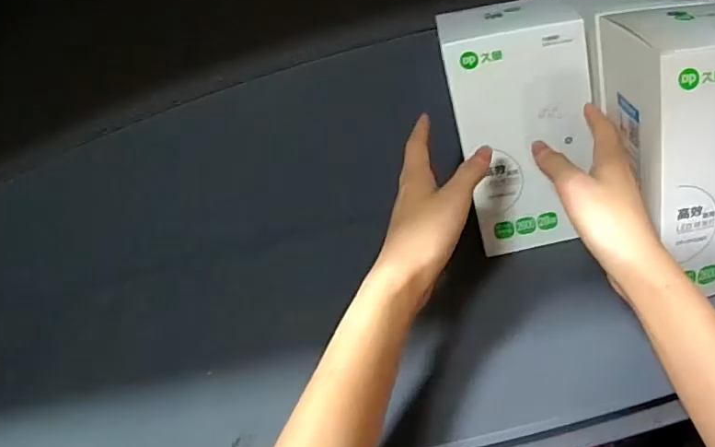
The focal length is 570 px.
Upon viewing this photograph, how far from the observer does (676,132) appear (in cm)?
28.9

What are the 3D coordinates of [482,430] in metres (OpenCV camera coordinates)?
(0.075, 0.131, 0.336)

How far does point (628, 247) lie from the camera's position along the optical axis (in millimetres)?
285

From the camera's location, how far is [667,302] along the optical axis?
260mm

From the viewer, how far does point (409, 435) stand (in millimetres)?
355

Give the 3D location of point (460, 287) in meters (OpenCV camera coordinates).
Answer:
(0.083, 0.052, 0.454)

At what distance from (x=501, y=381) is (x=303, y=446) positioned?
164mm

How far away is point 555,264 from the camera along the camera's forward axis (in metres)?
0.434

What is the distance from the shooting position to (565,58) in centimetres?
38.1

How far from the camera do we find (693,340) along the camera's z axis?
0.802 feet

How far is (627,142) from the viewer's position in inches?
13.70

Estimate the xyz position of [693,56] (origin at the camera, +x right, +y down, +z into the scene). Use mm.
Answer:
(181, -97, 266)

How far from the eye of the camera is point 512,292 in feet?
1.399
